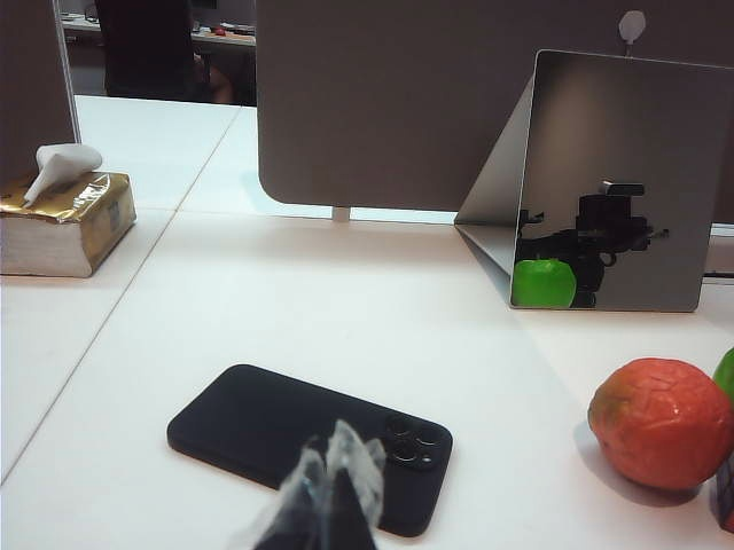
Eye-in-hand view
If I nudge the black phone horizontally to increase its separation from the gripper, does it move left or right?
left
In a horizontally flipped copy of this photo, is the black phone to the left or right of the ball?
right
